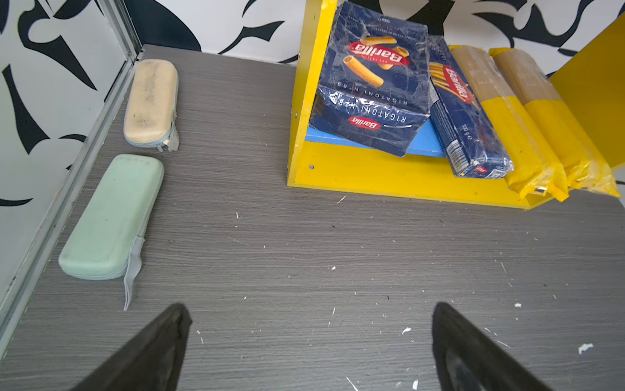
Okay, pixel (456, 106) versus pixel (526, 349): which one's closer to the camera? Pixel (456, 106).
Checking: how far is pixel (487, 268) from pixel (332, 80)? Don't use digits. Forty-two centimetres.
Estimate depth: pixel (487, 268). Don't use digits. Forty-seven centimetres.
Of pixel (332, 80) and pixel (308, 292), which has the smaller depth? Pixel (332, 80).
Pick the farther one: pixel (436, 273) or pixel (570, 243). Pixel (570, 243).
